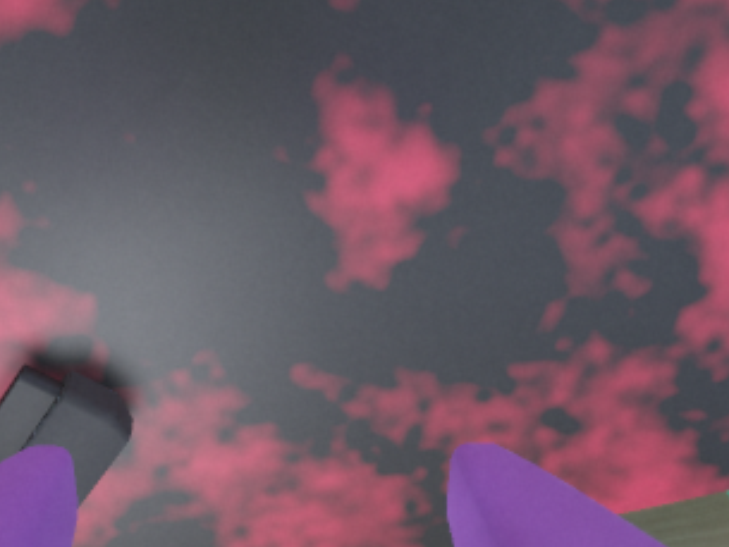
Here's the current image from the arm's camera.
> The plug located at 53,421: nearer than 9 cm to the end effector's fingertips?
yes
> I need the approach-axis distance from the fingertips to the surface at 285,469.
0.059 m
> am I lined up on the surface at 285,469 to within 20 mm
no
